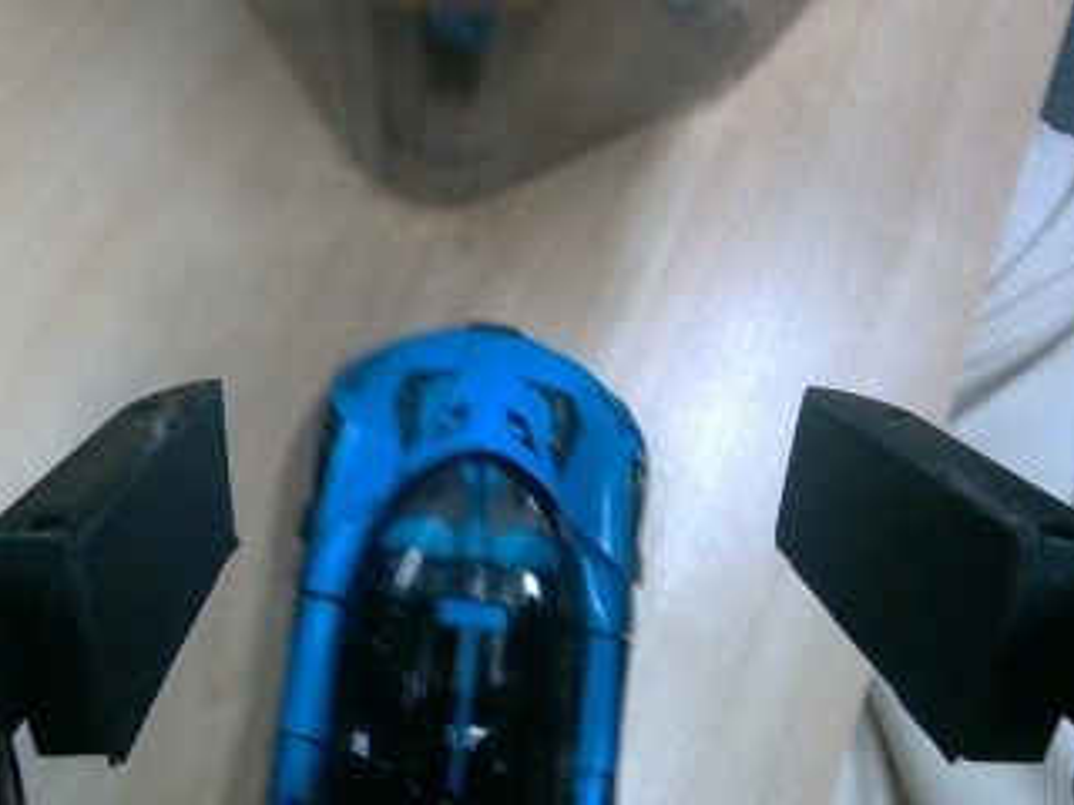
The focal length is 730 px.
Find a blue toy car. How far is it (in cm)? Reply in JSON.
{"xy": [451, 706], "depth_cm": 12.6}
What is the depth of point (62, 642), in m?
0.066
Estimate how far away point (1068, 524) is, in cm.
6.3
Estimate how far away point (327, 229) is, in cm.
18.2
